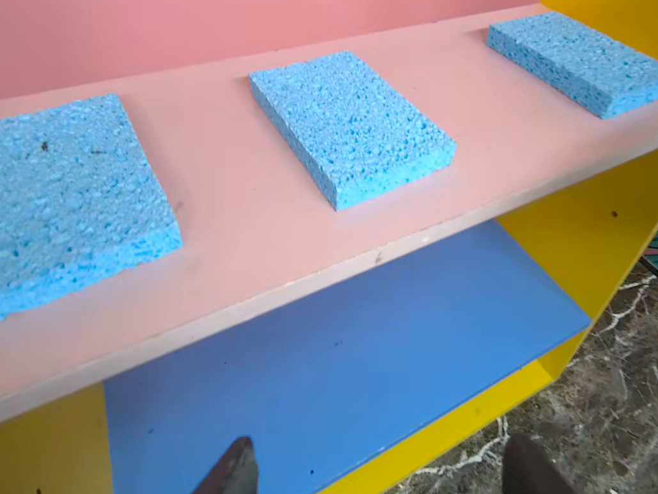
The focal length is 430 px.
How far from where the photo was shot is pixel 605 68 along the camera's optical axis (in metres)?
0.274

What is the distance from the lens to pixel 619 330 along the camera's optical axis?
61.8 centimetres

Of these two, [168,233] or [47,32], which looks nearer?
[168,233]

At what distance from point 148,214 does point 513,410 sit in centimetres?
52.9

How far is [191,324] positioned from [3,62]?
16.89 inches

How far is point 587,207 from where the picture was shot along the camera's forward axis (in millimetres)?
422

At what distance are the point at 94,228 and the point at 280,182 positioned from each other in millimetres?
84

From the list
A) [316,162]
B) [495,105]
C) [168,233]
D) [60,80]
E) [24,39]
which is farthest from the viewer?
[60,80]

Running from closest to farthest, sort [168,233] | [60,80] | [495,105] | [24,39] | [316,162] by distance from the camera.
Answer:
[168,233]
[316,162]
[495,105]
[24,39]
[60,80]

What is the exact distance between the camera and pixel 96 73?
1.603 ft

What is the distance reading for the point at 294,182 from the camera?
22.8 cm

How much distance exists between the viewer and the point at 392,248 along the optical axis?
20.4 cm

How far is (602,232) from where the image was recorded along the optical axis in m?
0.416

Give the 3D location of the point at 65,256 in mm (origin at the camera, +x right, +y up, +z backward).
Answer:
(-100, -3, -180)

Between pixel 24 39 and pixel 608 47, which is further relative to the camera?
pixel 24 39

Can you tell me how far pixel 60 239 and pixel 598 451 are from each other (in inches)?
23.77

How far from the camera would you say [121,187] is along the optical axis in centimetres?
20.4

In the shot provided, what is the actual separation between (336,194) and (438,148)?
0.202 feet

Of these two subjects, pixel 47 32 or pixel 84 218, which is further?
pixel 47 32

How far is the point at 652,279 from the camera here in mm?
671

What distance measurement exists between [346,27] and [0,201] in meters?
0.471

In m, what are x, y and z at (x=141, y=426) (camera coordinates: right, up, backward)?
(-0.167, -0.150, -0.427)

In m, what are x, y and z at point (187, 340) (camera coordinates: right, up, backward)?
(-0.055, -0.034, -0.183)
